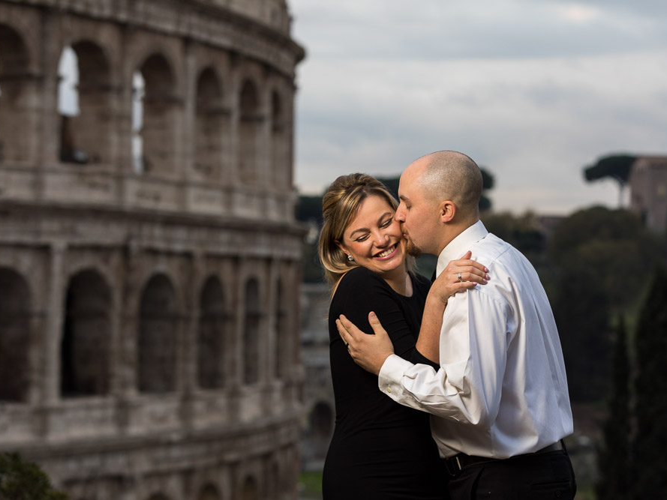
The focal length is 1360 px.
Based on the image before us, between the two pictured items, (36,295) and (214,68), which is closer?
(36,295)

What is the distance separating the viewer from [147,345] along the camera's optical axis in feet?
98.1

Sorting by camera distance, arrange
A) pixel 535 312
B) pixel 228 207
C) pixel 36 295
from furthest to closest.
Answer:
pixel 228 207, pixel 36 295, pixel 535 312

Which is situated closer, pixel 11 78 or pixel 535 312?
pixel 535 312

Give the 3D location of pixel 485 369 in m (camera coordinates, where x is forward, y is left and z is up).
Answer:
(5.07, -0.57, -0.44)

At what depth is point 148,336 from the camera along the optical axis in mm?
29953

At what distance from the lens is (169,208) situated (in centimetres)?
2920

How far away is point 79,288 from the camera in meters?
28.2

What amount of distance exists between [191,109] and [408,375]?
2566cm

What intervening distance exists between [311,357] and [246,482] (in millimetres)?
32620

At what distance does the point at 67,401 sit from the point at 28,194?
412 centimetres

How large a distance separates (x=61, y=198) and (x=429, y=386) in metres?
22.3

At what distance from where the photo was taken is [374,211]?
5.95m

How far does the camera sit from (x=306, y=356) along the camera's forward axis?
64261mm

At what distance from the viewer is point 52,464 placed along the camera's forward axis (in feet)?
85.4

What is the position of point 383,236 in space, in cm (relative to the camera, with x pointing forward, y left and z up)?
(589, -22, 6)

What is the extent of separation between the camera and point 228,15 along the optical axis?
31.0 m

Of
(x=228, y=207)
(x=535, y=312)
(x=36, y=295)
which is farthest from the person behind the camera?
(x=228, y=207)

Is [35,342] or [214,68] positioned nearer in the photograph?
[35,342]

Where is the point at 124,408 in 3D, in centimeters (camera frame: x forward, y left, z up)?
(2766, 423, -321)

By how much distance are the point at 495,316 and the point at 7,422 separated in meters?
21.7

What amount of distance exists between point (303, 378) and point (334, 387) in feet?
100

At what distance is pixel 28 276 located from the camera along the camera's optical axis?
86.2ft
